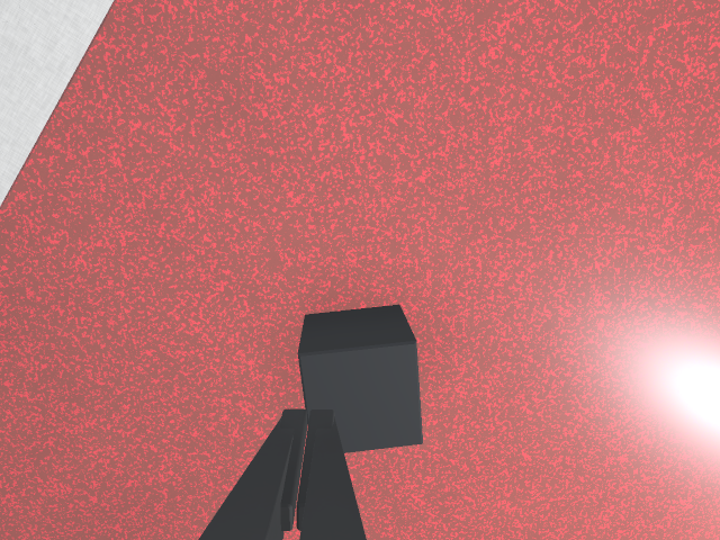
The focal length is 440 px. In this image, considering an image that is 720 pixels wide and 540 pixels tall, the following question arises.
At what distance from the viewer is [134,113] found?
222 millimetres

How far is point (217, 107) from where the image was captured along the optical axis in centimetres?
22.4

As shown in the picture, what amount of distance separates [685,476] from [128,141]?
1.313 ft

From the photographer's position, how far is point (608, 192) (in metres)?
0.247

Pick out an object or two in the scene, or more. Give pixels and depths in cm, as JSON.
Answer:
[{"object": "block", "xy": [363, 376], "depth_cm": 20.5}]

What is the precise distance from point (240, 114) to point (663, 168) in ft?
0.759

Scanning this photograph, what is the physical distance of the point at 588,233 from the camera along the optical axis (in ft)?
0.826

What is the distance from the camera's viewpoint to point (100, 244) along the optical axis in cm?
23.7

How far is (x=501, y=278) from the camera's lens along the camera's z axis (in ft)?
0.837

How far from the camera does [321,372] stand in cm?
20.3

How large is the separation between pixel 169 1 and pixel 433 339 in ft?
0.729

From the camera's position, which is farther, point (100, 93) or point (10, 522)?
point (10, 522)

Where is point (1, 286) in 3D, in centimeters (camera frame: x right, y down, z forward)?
(-19.4, 0.9, 23.9)

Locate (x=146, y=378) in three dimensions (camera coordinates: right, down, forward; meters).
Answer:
(-0.124, 0.063, 0.257)

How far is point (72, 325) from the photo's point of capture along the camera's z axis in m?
0.247

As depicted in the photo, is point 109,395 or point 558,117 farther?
point 109,395

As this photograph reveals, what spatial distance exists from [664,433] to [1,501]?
0.419 meters

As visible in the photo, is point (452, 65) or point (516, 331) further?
point (516, 331)
